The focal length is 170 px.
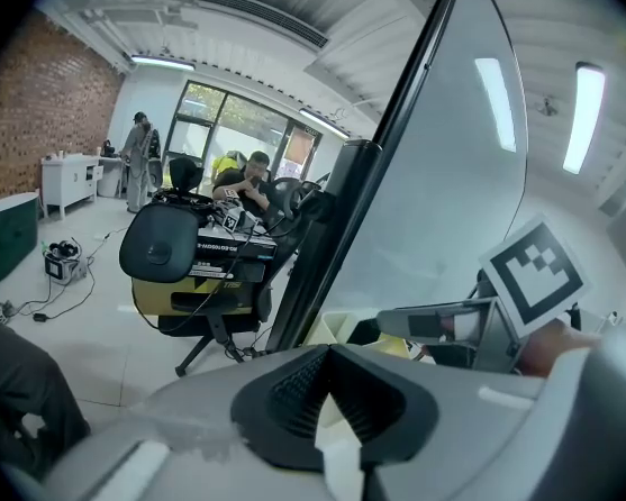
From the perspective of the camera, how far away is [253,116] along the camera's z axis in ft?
10.421

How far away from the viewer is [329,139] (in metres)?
3.820

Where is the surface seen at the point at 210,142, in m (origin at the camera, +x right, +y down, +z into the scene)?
(-2.253, -2.381, 3.061)

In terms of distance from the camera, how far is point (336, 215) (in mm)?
129

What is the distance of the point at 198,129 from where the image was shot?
284.4 cm

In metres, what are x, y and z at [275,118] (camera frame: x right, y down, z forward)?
(-0.888, -3.097, 3.370)

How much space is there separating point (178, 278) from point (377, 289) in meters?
0.556

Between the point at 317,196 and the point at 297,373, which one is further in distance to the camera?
the point at 317,196

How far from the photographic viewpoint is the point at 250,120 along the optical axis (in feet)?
10.494

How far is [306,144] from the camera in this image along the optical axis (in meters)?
3.724

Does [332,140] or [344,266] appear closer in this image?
[344,266]

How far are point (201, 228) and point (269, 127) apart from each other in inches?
157.55

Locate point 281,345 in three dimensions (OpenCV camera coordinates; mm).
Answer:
(-37, 109, 177)

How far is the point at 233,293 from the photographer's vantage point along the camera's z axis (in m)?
0.710

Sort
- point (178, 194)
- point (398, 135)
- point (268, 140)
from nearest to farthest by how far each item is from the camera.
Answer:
1. point (398, 135)
2. point (178, 194)
3. point (268, 140)

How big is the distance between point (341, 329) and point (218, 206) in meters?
0.710

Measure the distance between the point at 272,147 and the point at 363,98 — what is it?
7.461 ft

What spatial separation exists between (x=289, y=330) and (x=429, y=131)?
10.29 inches

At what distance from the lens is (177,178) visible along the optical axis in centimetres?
52.9

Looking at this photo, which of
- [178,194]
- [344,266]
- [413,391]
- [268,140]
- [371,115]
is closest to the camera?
[413,391]

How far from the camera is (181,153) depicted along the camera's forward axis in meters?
2.883

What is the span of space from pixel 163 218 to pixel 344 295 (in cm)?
63.6
